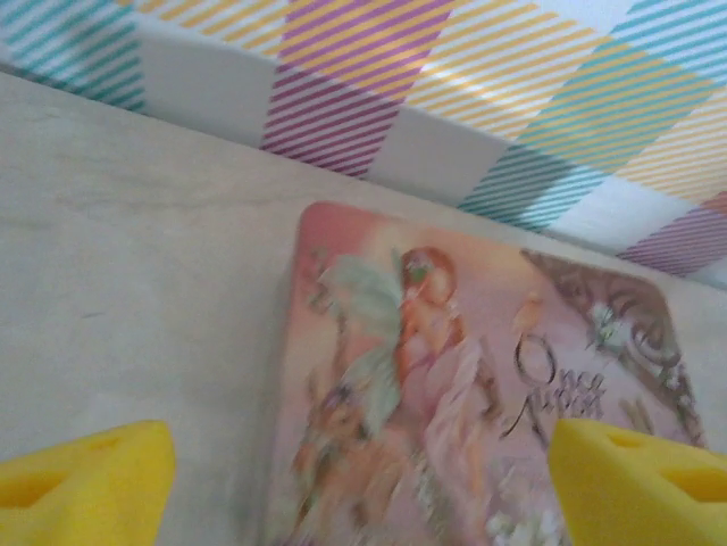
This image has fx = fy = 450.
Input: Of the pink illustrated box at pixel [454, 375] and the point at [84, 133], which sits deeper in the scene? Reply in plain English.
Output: In terms of distance to the camera, between the pink illustrated box at pixel [454, 375] and the point at [84, 133] the larger belongs to the point at [84, 133].
